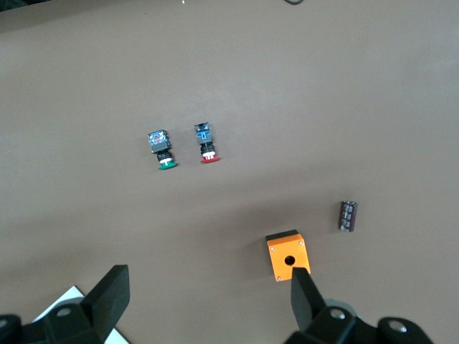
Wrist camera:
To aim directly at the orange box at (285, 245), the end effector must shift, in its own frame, down.
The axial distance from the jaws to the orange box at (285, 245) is 38 centimetres.
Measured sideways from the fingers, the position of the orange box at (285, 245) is 12 centimetres to the right.
